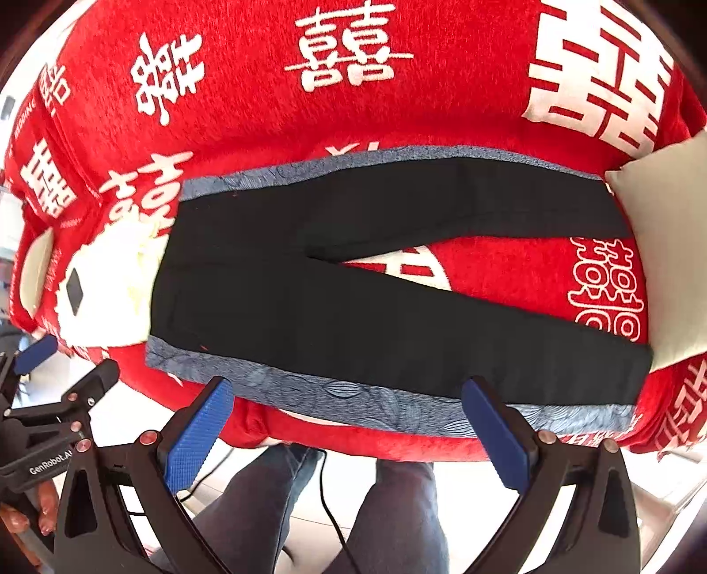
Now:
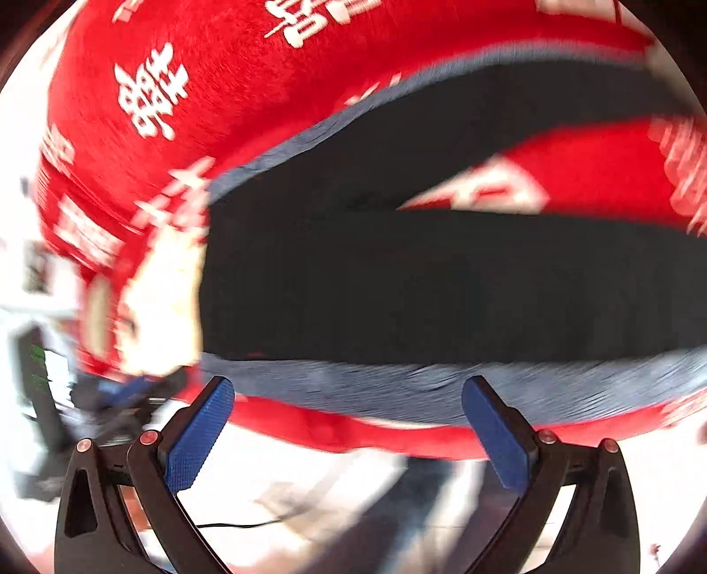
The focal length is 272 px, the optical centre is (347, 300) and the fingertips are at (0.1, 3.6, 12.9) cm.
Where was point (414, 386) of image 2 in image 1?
[332, 393]
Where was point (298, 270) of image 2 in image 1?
[254, 290]
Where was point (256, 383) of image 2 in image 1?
[200, 372]
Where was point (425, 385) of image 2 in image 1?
[340, 393]
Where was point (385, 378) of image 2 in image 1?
[310, 384]
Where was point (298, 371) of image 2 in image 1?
[239, 368]
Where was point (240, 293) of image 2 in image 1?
[198, 294]
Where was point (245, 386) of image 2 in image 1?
[190, 372]
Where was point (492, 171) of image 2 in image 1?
[417, 256]
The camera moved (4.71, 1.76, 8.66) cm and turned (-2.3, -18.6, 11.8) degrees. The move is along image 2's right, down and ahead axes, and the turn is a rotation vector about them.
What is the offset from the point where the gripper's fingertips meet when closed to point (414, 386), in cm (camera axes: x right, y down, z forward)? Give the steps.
In image 1: (332, 393)
Lens distortion: too large to triangulate
Estimated depth: about 22.5 cm
Right of the camera: about 5.9 cm
Down from the camera: about 7.5 cm
From the fingertips = (right, down, depth) - fingertips = (5.9, 7.5, 22.5) - (0.1, 3.6, 12.9) = (5.8, 3.9, 9.6) cm
If I closed now, would that point be between the fingertips? no
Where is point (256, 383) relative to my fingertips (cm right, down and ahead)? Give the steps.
In image 1: (200, 372)
Lens distortion: too large to triangulate
Estimated depth: about 32.0 cm
Right of the camera: about -11.5 cm
Down from the camera: about 10.5 cm
From the fingertips = (right, down, depth) - fingertips = (-11.5, 10.5, 32.0) - (0.1, 3.6, 12.9) = (-11.6, 6.9, 19.1) cm
If I closed now, would that point be between the fingertips? no
